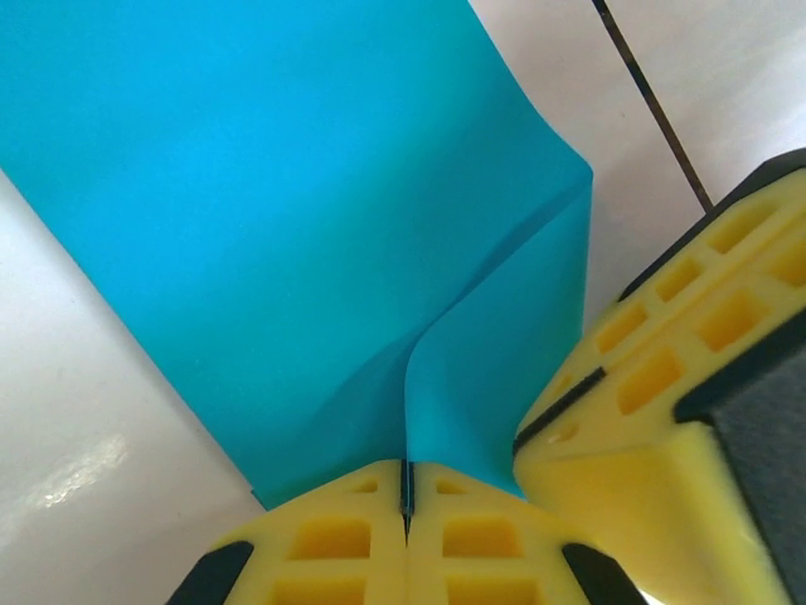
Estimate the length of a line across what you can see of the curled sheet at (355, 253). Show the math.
Actual size ≈ 10.4 cm
Edges: (71, 253), (586, 253)
Size in the image = 586 - 71 = 515 px
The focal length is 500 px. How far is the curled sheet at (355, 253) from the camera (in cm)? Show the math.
Depth = focal length × actual size / size in the image = 500 × 10.4 / 515 = 10.1 cm
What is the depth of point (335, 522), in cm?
7.1
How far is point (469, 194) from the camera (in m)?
0.107
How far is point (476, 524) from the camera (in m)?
0.071
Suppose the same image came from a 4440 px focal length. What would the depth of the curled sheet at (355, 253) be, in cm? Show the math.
Depth = focal length × actual size / size in the image = 4440 × 10.4 / 515 = 89.7 cm
